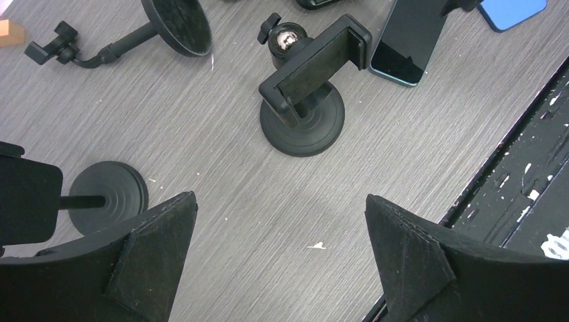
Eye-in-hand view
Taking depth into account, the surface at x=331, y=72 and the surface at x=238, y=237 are 0.266 metres apart.
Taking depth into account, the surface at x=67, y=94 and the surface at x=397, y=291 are 0.513 metres apart.
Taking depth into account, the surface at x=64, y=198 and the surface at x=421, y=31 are 0.484 metres apart.
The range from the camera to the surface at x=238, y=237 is 0.387 metres.
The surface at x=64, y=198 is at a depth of 0.322 metres.
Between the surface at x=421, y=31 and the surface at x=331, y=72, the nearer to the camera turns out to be the surface at x=331, y=72.
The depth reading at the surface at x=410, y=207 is 0.370 metres.
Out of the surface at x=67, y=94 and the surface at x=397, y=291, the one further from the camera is the surface at x=67, y=94.
